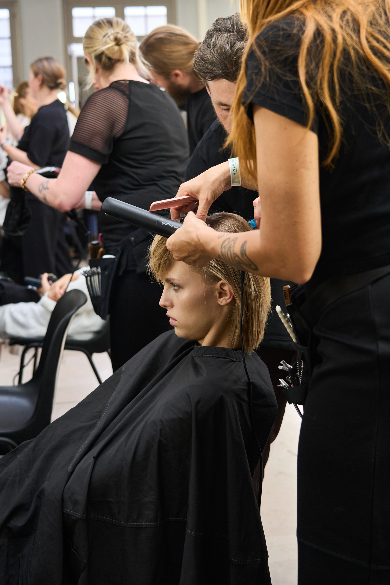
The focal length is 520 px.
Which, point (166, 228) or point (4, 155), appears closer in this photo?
point (166, 228)

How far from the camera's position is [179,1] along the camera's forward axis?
8609 millimetres

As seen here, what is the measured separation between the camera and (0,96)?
12.4 feet

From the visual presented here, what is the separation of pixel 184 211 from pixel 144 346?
610 mm

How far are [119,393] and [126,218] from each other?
0.53 meters

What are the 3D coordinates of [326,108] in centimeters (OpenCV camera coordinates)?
(18, -25, 70)

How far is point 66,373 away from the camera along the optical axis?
343 centimetres

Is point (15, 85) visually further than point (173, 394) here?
Yes

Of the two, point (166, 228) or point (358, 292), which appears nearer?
point (358, 292)

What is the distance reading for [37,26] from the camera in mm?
8359

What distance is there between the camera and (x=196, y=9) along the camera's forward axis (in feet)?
28.1

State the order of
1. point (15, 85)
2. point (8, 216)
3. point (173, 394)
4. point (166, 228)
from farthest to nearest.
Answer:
point (15, 85)
point (8, 216)
point (173, 394)
point (166, 228)

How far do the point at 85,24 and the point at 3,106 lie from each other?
209 inches

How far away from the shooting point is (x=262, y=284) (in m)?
1.26

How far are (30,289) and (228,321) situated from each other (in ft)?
6.06

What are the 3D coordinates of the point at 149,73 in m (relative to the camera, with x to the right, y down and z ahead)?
(-0.18, -0.85, 2.04)

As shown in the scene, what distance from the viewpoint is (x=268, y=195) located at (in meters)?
0.71

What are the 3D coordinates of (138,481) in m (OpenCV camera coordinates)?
(-0.12, 0.42, 1.16)

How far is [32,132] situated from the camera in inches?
143

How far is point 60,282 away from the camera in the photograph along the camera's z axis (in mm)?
2574

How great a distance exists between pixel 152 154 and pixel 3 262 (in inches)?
102

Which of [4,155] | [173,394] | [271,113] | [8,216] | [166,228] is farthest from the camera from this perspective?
[4,155]

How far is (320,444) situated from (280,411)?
30.0 inches
